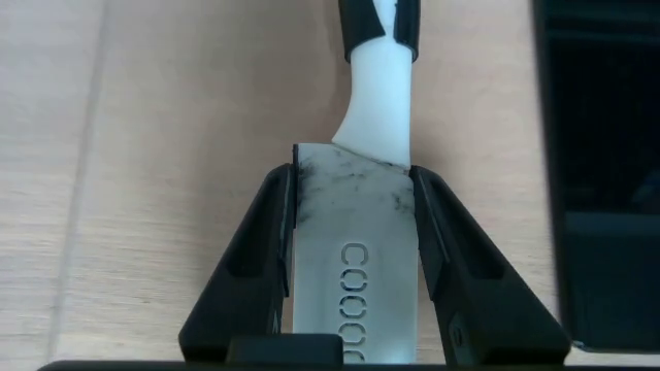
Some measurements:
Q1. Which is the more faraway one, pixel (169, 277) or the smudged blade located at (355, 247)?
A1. Pixel (169, 277).

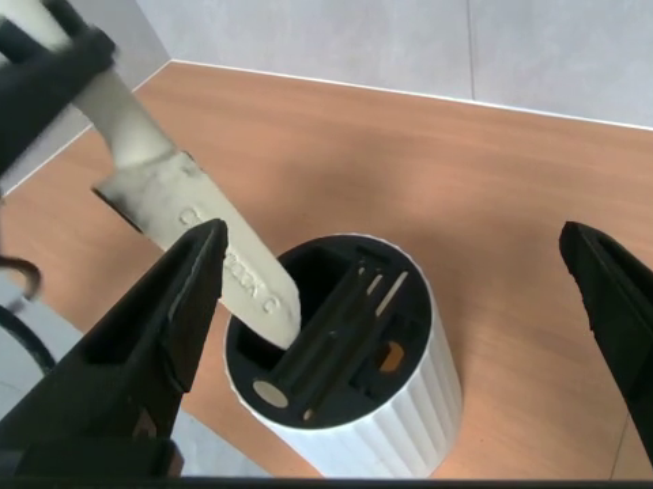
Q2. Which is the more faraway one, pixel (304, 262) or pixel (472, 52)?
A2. Pixel (472, 52).

